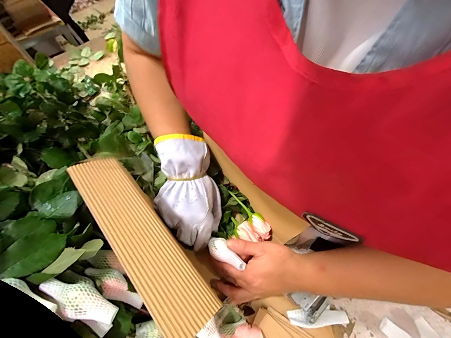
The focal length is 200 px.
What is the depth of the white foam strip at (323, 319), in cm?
32.7
